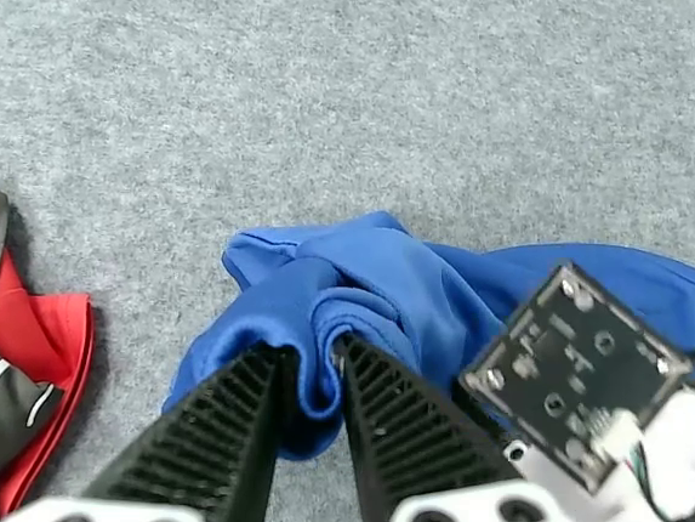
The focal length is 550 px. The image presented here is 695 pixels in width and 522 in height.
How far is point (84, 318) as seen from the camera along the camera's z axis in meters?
0.298

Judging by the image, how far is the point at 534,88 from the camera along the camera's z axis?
0.384 meters

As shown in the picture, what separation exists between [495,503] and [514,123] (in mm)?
336

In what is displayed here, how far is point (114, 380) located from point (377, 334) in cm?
21.7

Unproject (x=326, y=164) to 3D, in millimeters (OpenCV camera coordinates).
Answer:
(-13, -61, 350)

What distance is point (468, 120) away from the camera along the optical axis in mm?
370

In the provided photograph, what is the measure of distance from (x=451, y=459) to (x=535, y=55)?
37.0 cm

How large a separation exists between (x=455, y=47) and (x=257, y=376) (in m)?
0.339

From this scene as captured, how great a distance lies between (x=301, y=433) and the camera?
132 millimetres

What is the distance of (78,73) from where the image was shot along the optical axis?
355mm

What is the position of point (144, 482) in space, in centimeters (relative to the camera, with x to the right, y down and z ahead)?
(-3.0, 3.3, 8.3)

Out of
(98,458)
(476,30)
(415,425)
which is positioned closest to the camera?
(415,425)

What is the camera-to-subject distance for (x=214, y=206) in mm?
335

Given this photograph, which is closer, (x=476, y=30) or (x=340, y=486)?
(x=340, y=486)

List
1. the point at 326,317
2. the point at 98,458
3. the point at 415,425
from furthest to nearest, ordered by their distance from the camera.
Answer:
1. the point at 98,458
2. the point at 326,317
3. the point at 415,425

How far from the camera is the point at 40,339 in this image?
29.2 centimetres

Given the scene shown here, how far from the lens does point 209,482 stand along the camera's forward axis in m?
0.084

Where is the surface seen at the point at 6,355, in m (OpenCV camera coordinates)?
(-0.177, 0.049, 0.286)

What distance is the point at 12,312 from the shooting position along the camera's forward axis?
29.3 centimetres

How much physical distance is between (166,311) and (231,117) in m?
0.131

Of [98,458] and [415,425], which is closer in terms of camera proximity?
[415,425]

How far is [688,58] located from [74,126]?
1.401 ft

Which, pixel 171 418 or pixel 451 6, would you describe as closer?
pixel 171 418
